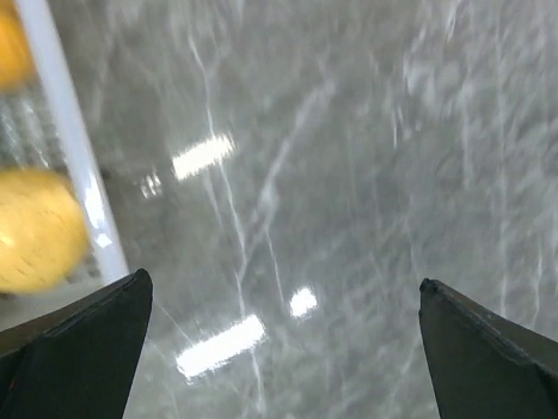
Q: Can you tell how far the surface at (163, 58) is from the camera (cm)? Use a full sentence.
A: By my estimate, the surface at (163, 58) is 33.3 centimeters from the camera.
Q: How far away from the viewer does the surface at (50, 411) sit (cm)? Use a full sentence.
A: The z-distance from the camera to the surface at (50, 411) is 9.3 centimeters.
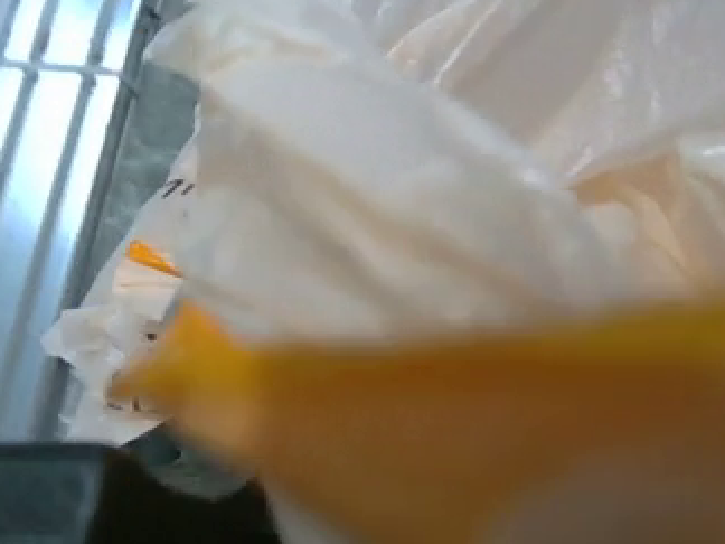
Q: Can you tell how far the surface at (21, 410) is from the camera (cm)? Use a full sentence.
A: By my estimate, the surface at (21, 410) is 37.0 centimeters from the camera.
Q: How far away from the viewer does the surface at (155, 130) sit (cm)? Use a full sentence.
A: The z-distance from the camera to the surface at (155, 130) is 38.3 centimeters.
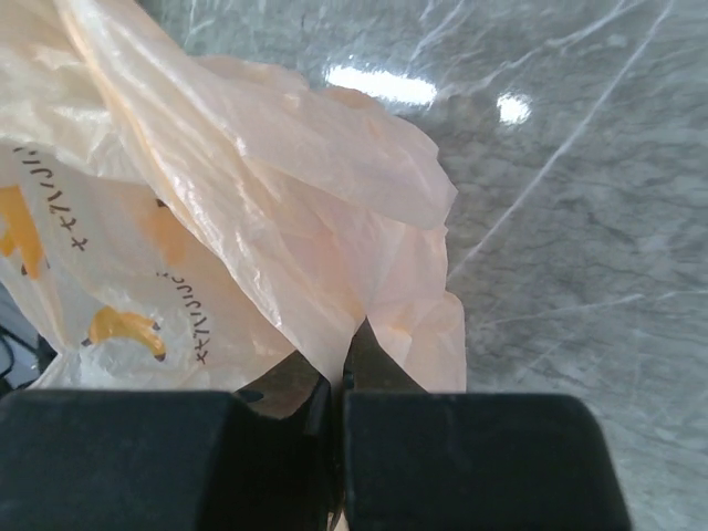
Q: Can you tell how far the surface at (204, 154) is from the camera (cm)? Use a full sentence.
A: By my estimate, the surface at (204, 154) is 11.5 centimeters from the camera.
Q: How far away from the viewer does the surface at (424, 425) sit (cm)? Use a full sentence.
A: The z-distance from the camera to the surface at (424, 425) is 3.3 centimeters.
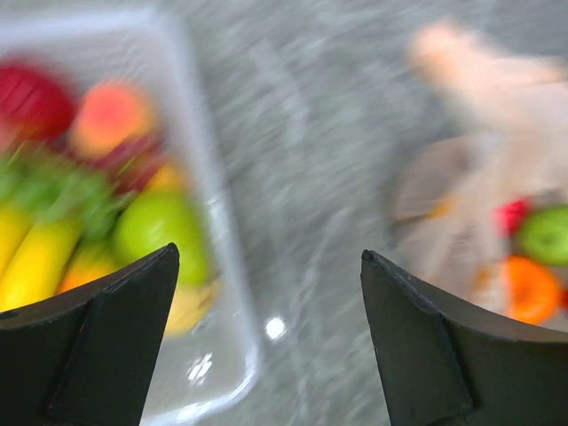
Q: Can you tell how far the surface at (72, 120) is from the camera (cm)? Use a full sentence.
A: By my estimate, the surface at (72, 120) is 31.3 centimeters from the camera.
Q: How far away from the viewer does the surface at (193, 398) sit (cm)? Use a full sentence.
A: The z-distance from the camera to the surface at (193, 398) is 29.5 centimeters.
